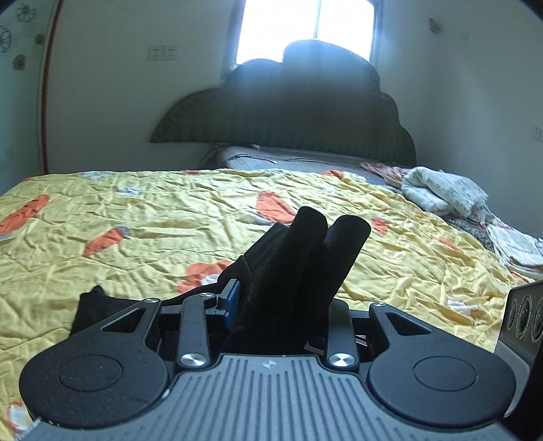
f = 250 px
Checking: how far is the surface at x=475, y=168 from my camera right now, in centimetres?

about 136.9 centimetres

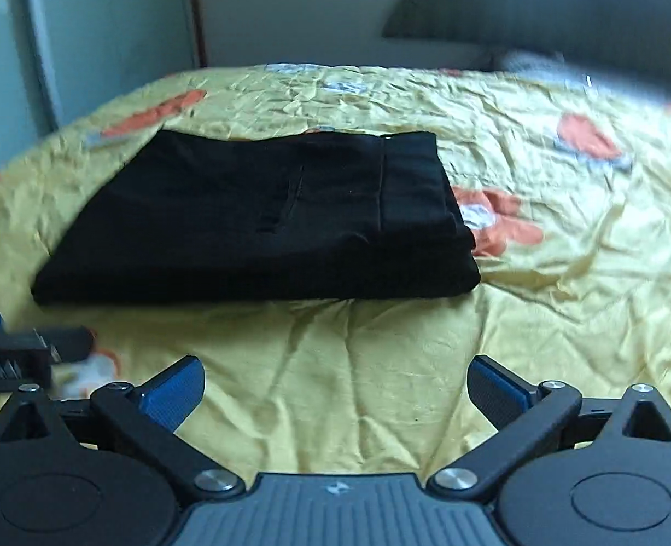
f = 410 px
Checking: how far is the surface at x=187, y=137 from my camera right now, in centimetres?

about 35.0 centimetres

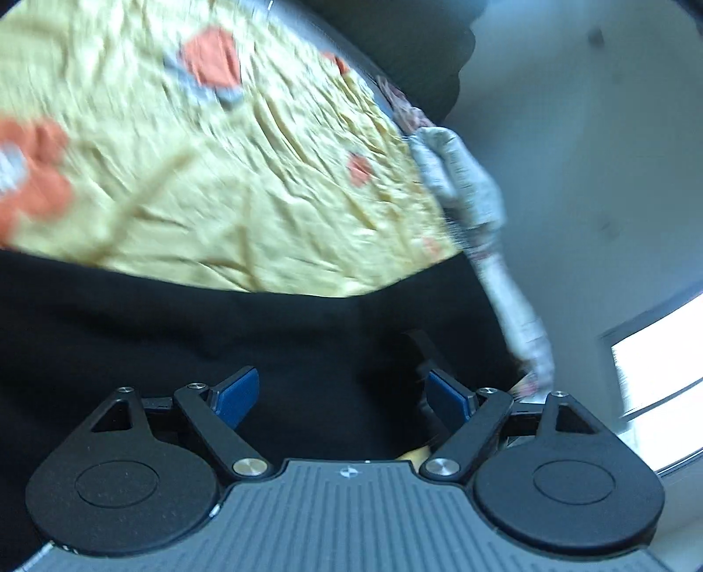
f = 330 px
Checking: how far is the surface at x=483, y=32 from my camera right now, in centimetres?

about 123.3 centimetres

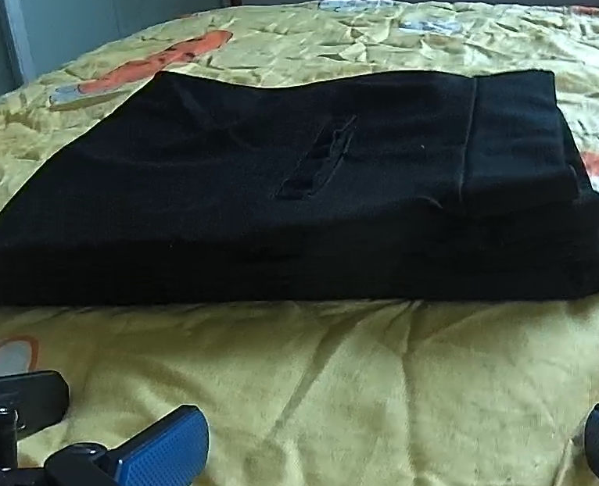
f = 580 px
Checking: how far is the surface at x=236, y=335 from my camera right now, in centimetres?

about 20.1 centimetres

